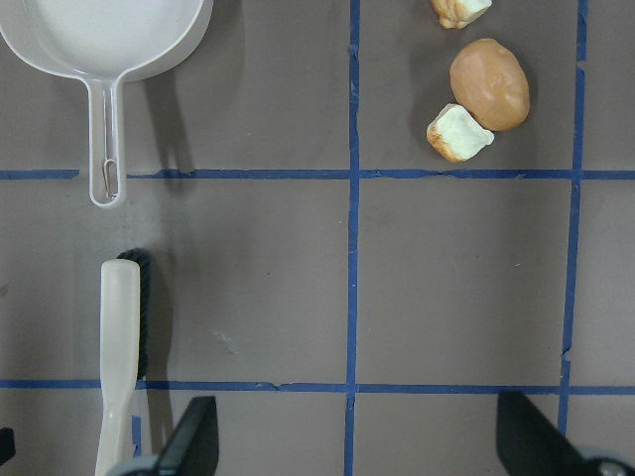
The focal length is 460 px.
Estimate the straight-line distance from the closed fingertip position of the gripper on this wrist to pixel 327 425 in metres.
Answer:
0.393

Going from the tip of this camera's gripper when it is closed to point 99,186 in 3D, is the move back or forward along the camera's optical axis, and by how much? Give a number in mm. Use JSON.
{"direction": "forward", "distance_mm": 264}

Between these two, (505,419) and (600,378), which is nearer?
(505,419)

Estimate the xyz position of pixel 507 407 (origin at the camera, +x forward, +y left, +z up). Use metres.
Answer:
(0.137, -0.056, -0.050)

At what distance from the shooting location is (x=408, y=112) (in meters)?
0.491

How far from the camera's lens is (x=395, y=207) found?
1.639 feet

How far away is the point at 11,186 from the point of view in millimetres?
511

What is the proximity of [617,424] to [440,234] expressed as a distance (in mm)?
293

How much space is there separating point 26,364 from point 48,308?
7.2cm

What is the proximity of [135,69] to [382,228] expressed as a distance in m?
0.293

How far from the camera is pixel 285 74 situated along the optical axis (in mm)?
492

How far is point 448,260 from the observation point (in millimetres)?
502

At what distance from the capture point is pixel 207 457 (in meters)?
0.134

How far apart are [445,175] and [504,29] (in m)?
0.162

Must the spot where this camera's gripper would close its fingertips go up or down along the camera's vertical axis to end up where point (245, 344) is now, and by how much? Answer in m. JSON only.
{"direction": "down", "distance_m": 0.062}

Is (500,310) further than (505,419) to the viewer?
Yes

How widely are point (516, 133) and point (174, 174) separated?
37.0cm

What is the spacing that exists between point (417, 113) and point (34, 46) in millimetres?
405

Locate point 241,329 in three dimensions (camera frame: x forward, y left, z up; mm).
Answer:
(516, 87, -102)

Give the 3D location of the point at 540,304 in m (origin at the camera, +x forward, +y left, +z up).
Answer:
(0.503, -0.241, -0.073)

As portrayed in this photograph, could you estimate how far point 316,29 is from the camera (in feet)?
1.599

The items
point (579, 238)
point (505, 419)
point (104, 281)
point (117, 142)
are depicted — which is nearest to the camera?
point (505, 419)

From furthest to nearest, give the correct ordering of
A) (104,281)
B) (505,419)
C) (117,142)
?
(104,281) → (117,142) → (505,419)

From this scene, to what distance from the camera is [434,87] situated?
1.603 feet

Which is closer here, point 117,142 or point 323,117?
point 117,142

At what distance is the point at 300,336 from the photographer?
51.4 centimetres

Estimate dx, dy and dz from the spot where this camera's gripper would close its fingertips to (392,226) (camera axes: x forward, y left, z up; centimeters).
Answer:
(34.1, -6.7, 7.0)
